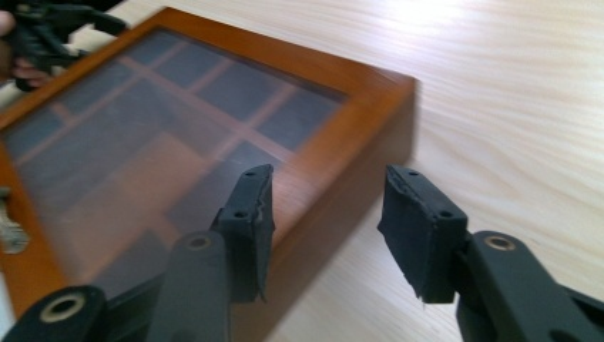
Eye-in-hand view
[request] Depth to point (x=175, y=143), please. Report lengths in m. Roughly is fine. Just the number.
[reply] 0.19
[request] What's the camera's distance to point (x=134, y=44) (m)? Roughly is fine. Just the number.
[reply] 0.28
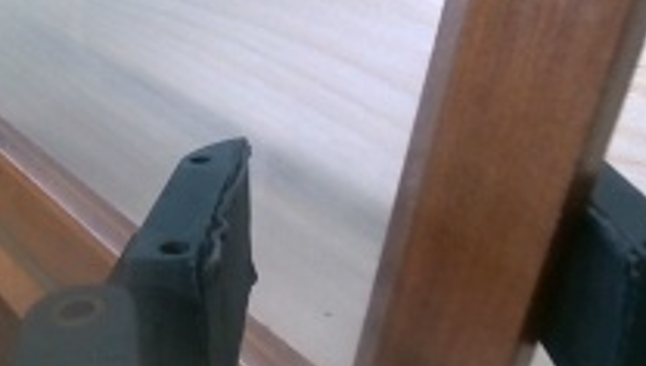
[request] Depth to point (x=277, y=317), please. Report lengths in m. Roughly is fine. Just the number.
[reply] 0.10
[request] What's the camera's distance to point (x=88, y=66) (m)? Roughly is fine. Just the number.
[reply] 0.16
